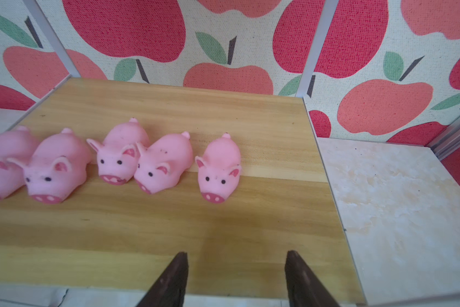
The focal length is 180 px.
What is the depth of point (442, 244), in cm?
30.0
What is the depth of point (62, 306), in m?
0.219
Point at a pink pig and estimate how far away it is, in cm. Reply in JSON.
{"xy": [220, 163], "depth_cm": 12.8}
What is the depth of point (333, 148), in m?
0.412
